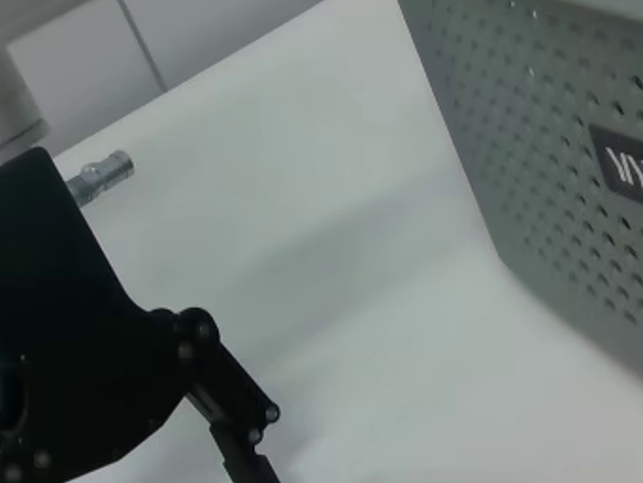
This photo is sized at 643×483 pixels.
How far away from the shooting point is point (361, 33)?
70.2 cm

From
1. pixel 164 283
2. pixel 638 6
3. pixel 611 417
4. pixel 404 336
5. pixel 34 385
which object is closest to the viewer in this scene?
pixel 638 6

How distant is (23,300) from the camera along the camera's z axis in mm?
317

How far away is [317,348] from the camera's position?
0.465m

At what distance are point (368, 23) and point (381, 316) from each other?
0.293 meters

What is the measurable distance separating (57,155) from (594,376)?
48.6 cm

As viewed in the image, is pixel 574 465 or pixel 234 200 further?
pixel 234 200

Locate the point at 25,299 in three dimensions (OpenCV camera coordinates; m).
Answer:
(-0.084, 0.016, 0.317)

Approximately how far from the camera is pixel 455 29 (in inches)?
14.35

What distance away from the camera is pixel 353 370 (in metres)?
0.445

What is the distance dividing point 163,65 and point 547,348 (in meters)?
0.451

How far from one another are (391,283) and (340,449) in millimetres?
94

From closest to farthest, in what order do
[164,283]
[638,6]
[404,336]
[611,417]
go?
[638,6] → [611,417] → [404,336] → [164,283]

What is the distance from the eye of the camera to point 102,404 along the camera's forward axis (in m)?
0.330

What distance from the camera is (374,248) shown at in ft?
1.666

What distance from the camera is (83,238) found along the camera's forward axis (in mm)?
327

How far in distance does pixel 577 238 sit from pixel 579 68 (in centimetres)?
7.6

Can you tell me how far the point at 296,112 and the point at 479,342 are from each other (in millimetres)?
254

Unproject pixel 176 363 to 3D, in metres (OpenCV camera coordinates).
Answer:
(-0.044, 0.037, 0.347)

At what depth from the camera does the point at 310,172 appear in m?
0.585

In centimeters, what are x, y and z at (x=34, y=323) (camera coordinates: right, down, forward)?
(-8.1, 2.3, 31.9)

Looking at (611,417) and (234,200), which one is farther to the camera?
(234,200)

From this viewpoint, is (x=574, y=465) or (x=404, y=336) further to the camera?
(x=404, y=336)
